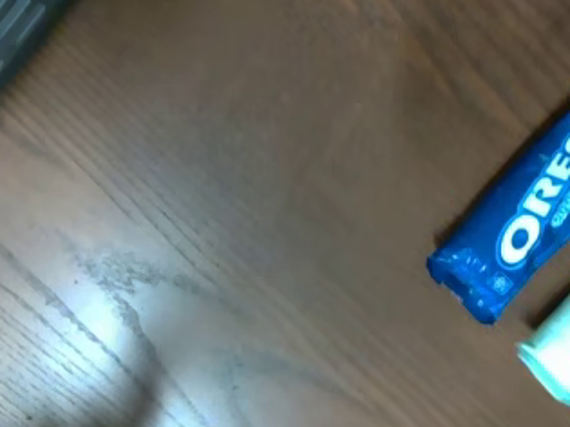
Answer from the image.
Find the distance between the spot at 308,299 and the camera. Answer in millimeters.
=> Depth: 370 mm.
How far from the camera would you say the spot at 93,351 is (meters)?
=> Close to 0.374 m.
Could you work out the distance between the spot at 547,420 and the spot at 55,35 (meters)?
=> 0.393 m
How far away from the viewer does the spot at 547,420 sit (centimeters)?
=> Close to 37.7 cm.
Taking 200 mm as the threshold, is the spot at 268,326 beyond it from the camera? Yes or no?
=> Yes
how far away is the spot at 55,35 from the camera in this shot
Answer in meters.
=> About 0.356 m.
